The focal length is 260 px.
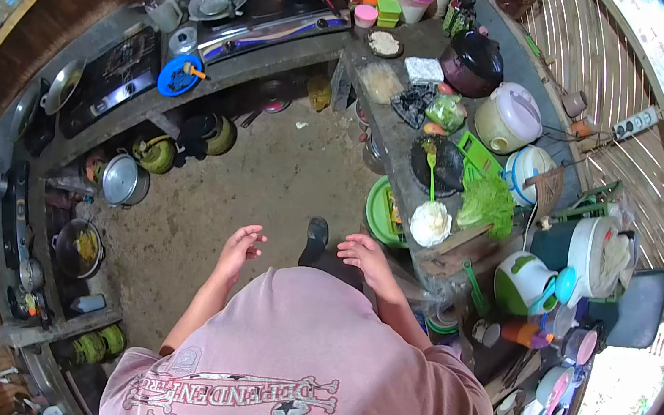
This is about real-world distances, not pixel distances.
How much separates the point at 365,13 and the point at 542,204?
3.936 feet

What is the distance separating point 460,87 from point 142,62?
153.4 centimetres

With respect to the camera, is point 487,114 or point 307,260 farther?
point 307,260

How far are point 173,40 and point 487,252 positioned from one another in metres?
1.73

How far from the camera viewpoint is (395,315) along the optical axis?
0.53 meters

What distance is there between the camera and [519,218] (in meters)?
0.96

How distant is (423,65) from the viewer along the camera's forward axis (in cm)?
100.3

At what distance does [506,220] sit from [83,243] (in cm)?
281.5

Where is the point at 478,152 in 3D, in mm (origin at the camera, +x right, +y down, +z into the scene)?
(647, -232, 991)

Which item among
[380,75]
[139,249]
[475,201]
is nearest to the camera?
[475,201]

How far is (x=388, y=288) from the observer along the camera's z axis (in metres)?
0.58

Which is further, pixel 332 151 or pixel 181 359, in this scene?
pixel 332 151

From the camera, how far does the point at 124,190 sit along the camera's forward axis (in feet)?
4.58

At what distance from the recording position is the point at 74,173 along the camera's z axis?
130.9 centimetres

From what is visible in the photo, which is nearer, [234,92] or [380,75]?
[380,75]

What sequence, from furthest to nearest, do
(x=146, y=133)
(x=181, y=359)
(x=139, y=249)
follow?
(x=139, y=249) > (x=146, y=133) > (x=181, y=359)

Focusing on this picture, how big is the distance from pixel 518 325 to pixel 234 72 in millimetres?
1514

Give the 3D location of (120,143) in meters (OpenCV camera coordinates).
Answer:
(-1.490, -0.438, 1.340)

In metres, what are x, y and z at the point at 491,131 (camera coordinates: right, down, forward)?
(0.705, -0.320, 0.949)

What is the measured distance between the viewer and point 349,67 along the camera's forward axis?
1.08m

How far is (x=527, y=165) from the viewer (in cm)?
84.5

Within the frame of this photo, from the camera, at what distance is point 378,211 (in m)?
1.34

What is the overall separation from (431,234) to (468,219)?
20.4 cm
